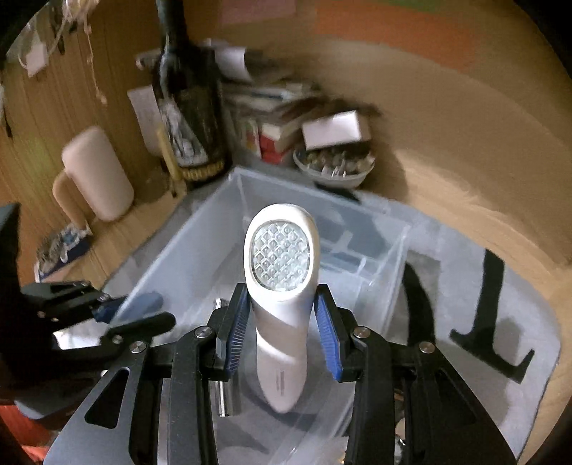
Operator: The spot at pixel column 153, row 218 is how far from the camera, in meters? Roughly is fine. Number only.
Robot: 0.30
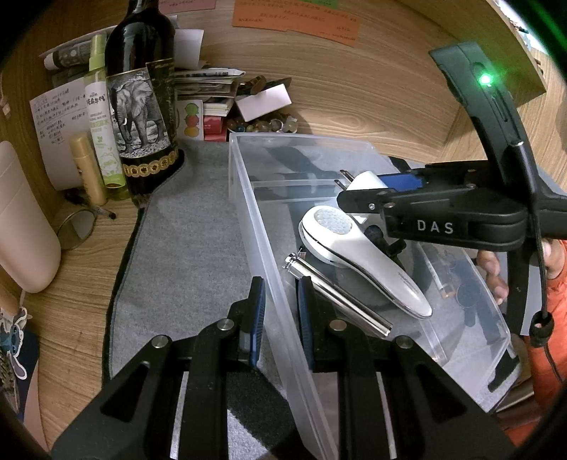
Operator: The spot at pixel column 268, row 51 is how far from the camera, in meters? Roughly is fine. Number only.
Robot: 0.26
